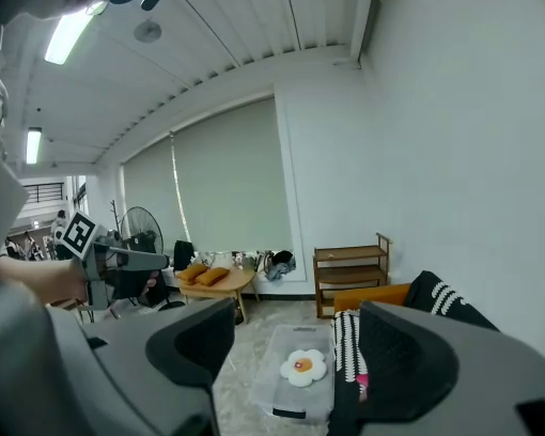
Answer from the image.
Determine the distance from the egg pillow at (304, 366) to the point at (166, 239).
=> 2886 millimetres.
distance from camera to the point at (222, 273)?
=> 1863 millimetres.
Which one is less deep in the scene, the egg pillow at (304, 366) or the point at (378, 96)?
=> The egg pillow at (304, 366).
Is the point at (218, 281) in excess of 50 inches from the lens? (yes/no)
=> Yes.
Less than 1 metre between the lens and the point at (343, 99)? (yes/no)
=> No.
